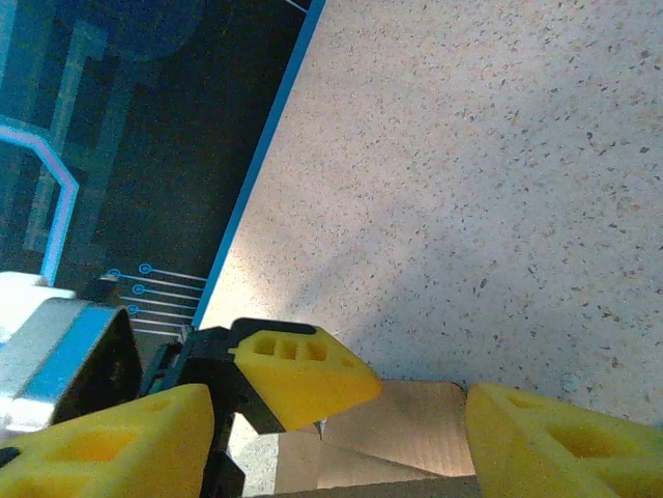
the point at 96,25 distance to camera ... 19 inches
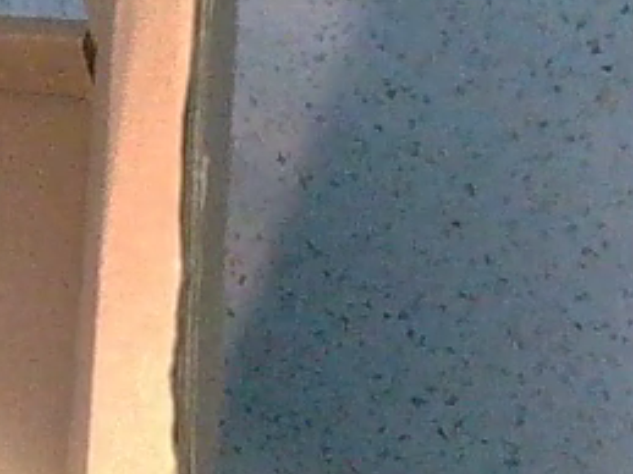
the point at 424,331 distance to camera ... 12 inches
